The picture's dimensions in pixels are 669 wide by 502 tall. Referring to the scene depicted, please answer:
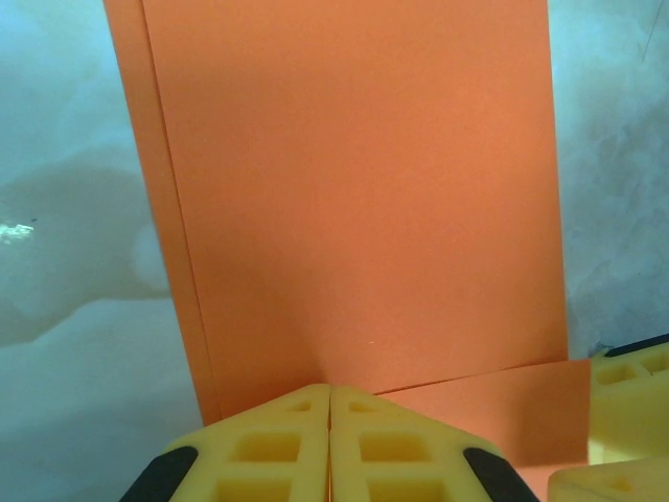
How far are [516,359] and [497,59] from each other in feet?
0.264

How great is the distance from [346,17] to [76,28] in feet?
0.162

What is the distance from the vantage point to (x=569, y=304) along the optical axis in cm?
13.0

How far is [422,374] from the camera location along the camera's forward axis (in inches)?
4.10

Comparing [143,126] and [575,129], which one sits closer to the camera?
[143,126]

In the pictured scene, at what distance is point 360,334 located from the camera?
0.314ft

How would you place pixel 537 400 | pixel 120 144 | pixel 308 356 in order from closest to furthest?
pixel 120 144, pixel 308 356, pixel 537 400

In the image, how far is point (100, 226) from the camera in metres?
0.070

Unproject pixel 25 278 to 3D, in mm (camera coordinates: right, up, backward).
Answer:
(-49, -4, -66)

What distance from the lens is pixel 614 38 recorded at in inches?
4.87

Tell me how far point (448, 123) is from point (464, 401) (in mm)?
72

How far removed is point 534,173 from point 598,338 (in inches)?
2.69

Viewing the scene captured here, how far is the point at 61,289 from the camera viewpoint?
0.223 ft

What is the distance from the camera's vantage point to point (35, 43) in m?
0.063

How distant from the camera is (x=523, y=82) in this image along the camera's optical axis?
0.353ft

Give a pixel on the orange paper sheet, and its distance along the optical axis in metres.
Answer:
[355,188], 0.091 metres

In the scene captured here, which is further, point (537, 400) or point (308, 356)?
point (537, 400)

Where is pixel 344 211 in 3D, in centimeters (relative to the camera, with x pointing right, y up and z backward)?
(0.4, 0.9, -9.0)
